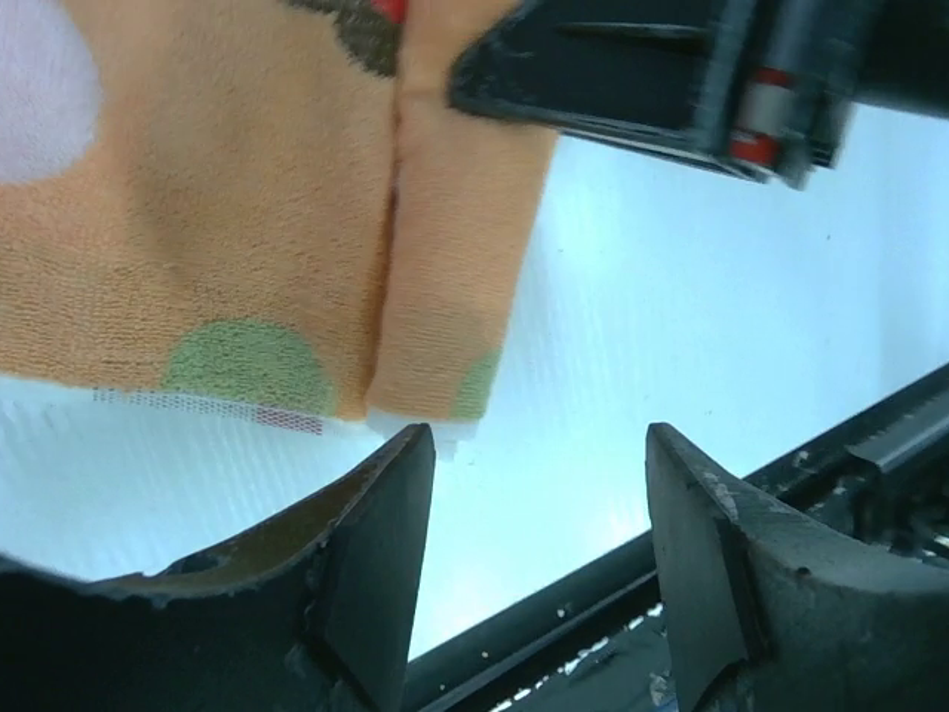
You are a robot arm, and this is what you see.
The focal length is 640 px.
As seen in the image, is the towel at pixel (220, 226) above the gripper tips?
yes
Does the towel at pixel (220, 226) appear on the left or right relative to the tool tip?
left
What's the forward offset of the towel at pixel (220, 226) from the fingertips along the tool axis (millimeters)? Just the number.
61
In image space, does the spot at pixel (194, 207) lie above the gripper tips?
yes
